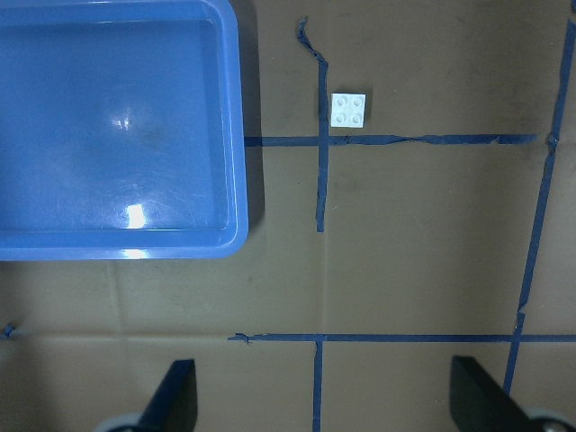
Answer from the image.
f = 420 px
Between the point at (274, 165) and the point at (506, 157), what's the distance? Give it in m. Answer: Around 0.245 metres.
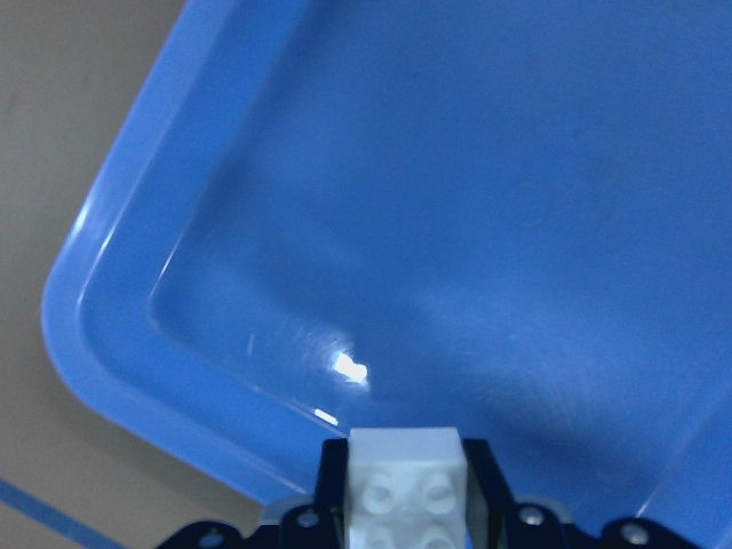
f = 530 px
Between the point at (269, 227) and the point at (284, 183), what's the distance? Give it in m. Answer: Around 0.017 metres.
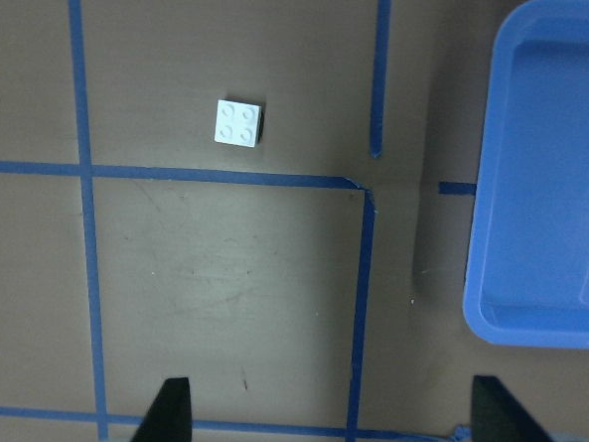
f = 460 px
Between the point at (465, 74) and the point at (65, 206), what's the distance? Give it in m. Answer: Around 0.352 metres.
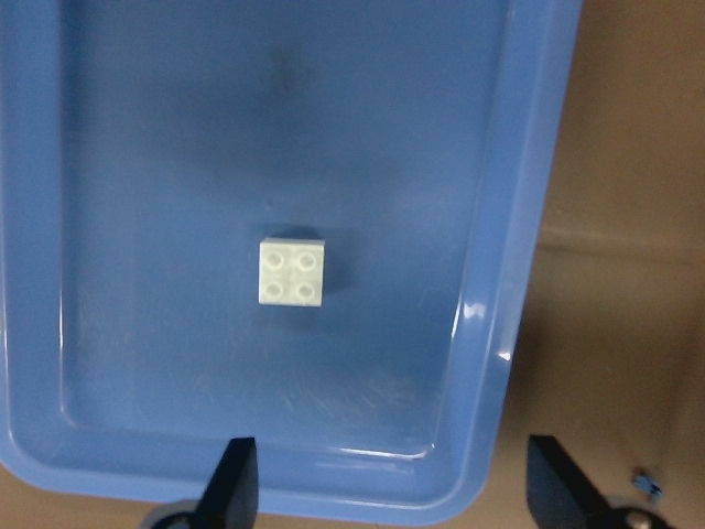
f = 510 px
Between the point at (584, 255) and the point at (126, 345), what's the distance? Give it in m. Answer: Around 0.259 metres.
